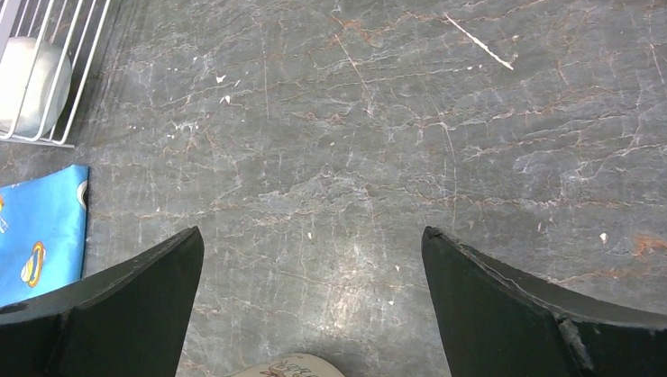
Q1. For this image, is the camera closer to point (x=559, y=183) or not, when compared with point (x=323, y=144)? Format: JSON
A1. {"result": true}

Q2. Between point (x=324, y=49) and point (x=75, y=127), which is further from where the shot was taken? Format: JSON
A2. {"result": "point (x=75, y=127)"}

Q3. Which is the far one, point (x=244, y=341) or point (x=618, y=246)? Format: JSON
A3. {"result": "point (x=244, y=341)"}

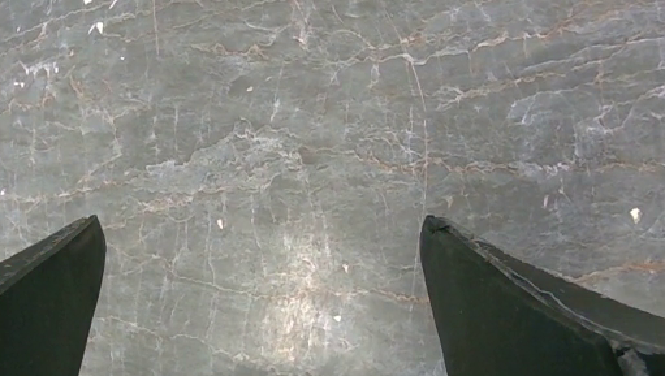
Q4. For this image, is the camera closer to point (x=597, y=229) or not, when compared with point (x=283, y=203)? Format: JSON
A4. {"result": true}

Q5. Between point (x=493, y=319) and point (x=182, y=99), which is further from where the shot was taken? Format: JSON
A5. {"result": "point (x=182, y=99)"}

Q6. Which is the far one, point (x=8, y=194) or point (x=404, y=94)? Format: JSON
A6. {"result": "point (x=8, y=194)"}

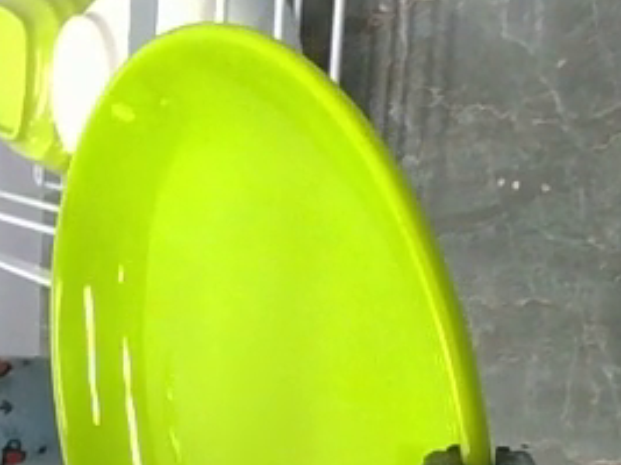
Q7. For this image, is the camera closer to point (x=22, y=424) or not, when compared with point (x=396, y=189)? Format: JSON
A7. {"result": false}

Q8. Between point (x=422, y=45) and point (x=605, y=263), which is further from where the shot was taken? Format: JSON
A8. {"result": "point (x=422, y=45)"}

